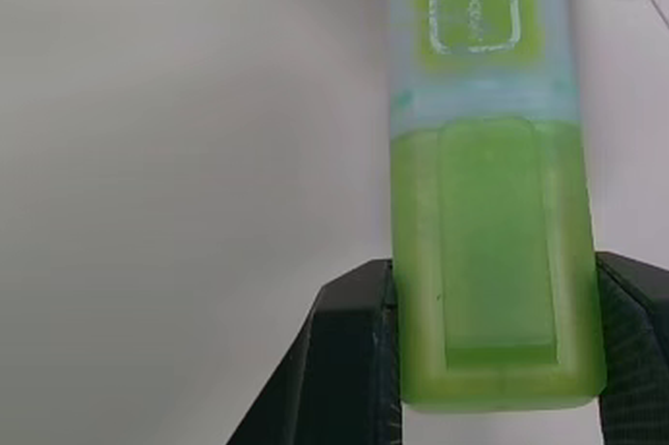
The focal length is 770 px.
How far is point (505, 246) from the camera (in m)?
0.09
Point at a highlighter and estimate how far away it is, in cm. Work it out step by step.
Location: (478, 146)
Edges: (390, 97), (577, 85)
Size in the image = sqrt((577 - 390)**2 + (97 - 85)**2) = 187 px
True size ~ 2.4 cm
Depth = focal length * true size / size in the image = 770 * 2.4 / 187 = 9.9 cm
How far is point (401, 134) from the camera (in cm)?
9.5
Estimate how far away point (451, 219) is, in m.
0.09
